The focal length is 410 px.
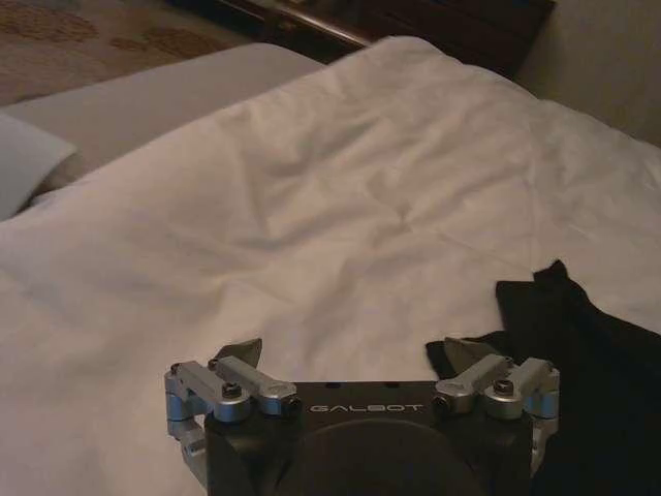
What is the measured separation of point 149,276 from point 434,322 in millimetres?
250

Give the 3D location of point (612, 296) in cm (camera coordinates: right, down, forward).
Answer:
(35.6, 5.4, 51.6)

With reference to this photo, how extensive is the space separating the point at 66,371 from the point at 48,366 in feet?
0.03

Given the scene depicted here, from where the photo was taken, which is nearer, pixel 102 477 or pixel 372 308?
pixel 102 477

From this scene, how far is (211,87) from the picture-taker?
1.05 meters

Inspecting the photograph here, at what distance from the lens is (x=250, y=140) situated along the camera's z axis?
49.3 cm

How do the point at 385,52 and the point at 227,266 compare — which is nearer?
the point at 227,266

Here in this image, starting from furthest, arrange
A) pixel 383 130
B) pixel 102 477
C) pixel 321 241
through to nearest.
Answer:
pixel 383 130, pixel 321 241, pixel 102 477

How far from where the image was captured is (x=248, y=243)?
38.6cm

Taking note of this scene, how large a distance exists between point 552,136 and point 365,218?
2.532 feet

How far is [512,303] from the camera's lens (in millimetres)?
394

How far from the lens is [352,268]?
396 millimetres

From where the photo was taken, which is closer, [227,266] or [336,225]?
[227,266]

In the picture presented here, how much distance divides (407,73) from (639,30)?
2.61 meters

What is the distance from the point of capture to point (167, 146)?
413mm

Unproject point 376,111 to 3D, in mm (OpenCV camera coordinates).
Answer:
(80, -260, 742)

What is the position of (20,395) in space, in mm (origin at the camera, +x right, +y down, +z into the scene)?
(-170, 77, 221)

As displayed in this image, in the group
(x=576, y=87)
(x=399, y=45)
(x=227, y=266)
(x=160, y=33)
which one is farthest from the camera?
(x=576, y=87)

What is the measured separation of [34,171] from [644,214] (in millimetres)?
1025

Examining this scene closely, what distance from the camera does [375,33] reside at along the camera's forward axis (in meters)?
2.72

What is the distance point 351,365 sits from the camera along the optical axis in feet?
1.07

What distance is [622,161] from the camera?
3.338 ft

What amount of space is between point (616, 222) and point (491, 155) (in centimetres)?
24.1
